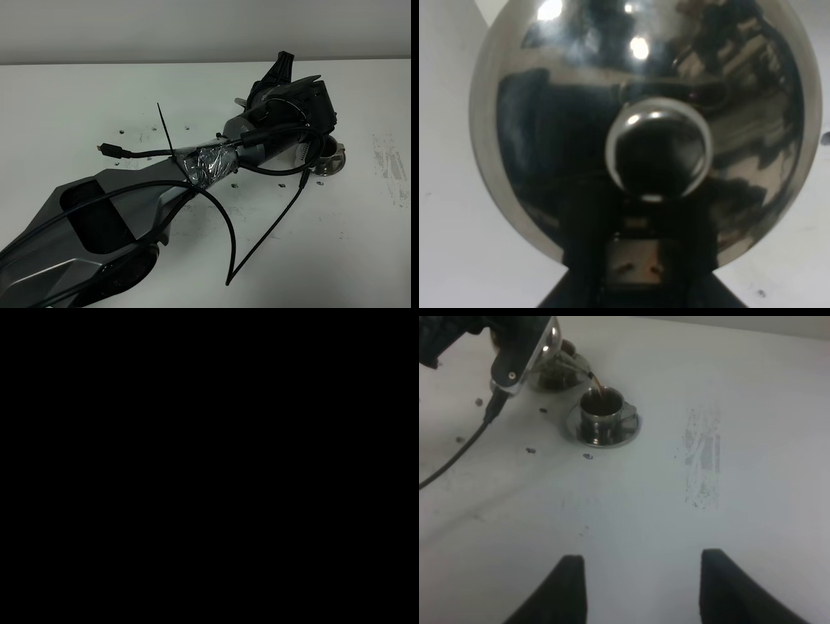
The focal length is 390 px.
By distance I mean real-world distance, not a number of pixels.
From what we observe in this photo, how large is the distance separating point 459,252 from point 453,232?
22 millimetres

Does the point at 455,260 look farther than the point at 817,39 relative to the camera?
Yes

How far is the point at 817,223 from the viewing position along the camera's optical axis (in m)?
0.232

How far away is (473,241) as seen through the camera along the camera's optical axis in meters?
0.377

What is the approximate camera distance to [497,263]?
391 millimetres

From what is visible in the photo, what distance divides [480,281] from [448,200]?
0.091m

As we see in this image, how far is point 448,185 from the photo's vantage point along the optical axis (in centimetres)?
35.4

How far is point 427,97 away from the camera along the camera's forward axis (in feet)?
1.091

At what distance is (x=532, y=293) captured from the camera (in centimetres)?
41.2

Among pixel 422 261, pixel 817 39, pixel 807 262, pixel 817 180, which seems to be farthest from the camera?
pixel 422 261

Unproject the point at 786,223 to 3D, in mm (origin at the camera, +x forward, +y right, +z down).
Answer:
(249, 101, 42)

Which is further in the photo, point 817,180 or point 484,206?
point 484,206

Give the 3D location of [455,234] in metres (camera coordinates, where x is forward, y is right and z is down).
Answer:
(0.369, -0.161, 0.073)

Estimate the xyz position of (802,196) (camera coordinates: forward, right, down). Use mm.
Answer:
(227, 101, 23)

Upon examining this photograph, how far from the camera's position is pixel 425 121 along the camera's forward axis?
0.334m

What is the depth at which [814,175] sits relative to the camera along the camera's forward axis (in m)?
0.212

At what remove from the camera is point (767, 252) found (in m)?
0.280

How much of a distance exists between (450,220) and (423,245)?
0.032 metres

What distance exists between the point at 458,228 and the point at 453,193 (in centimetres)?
3.5

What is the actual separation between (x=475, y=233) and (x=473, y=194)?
4.0 centimetres

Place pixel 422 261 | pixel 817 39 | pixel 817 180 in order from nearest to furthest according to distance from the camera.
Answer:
pixel 817 39, pixel 817 180, pixel 422 261

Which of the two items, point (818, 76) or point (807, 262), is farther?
point (807, 262)

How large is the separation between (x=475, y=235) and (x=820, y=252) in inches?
11.69
